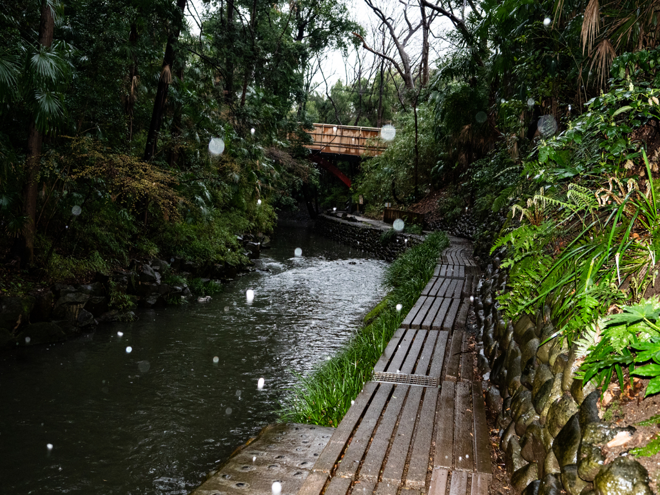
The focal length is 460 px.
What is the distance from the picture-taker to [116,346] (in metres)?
6.52

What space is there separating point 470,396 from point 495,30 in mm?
7860

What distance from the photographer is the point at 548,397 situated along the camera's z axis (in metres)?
2.32

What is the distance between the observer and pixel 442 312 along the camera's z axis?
5.58m

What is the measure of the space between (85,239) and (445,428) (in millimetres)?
7240

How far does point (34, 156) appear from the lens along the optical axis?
6.67 meters

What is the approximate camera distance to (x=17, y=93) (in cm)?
550

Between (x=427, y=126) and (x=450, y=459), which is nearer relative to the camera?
(x=450, y=459)

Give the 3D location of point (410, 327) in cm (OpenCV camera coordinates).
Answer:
(89, 89, 504)

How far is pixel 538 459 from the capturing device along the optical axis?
2277 millimetres

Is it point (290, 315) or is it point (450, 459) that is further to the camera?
point (290, 315)

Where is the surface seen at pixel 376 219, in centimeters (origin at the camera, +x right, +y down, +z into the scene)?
(237, -144, 2345)

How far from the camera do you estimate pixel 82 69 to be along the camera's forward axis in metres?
8.37

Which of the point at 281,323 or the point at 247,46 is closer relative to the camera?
the point at 281,323

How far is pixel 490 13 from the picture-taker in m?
7.54

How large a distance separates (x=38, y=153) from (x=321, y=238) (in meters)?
17.8

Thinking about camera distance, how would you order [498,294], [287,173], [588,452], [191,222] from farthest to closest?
[287,173]
[191,222]
[498,294]
[588,452]

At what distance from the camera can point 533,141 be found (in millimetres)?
6098

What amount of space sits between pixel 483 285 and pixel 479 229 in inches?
224

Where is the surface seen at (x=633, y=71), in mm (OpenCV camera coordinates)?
(2119, -1232, 3182)

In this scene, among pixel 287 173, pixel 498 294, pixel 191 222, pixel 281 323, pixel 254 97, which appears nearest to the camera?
pixel 498 294

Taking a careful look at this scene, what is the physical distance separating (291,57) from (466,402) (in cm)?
1460

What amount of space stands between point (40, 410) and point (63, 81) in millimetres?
4236
